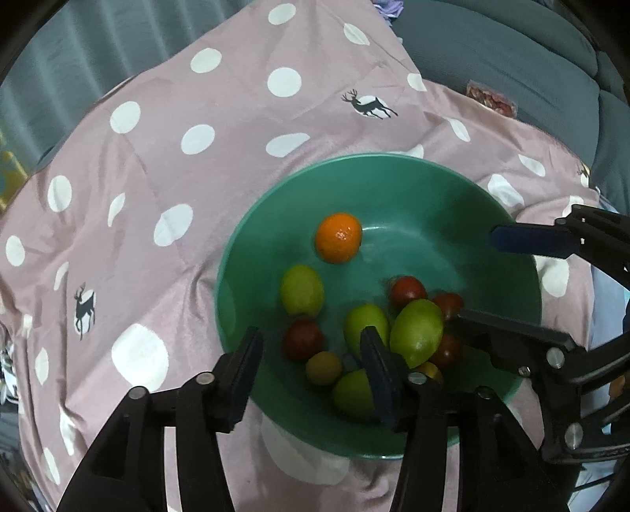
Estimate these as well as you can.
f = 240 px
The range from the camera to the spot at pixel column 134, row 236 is 286 mm.
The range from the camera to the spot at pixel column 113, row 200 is 333 mm.
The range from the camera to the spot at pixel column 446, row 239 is 197 mm.
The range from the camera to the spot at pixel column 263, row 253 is 182 mm.
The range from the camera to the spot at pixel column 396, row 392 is 72 mm.
